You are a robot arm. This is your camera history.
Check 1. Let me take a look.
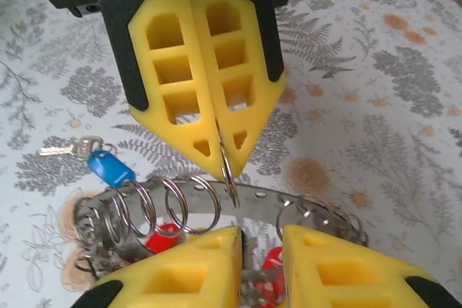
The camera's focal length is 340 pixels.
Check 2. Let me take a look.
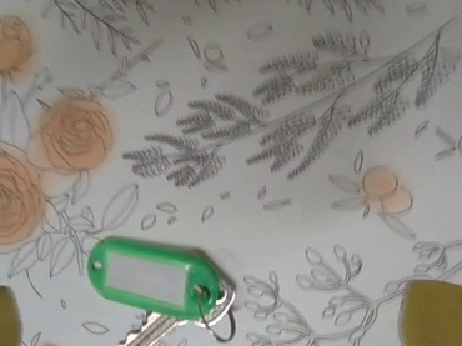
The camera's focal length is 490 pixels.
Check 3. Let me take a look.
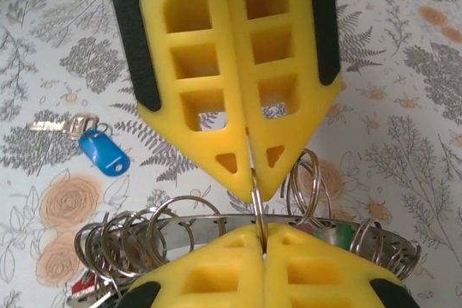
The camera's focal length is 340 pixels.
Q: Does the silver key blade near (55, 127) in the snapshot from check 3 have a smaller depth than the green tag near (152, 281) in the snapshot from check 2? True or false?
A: False
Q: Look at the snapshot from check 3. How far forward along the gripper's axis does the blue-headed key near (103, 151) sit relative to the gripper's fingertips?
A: 0.159 metres
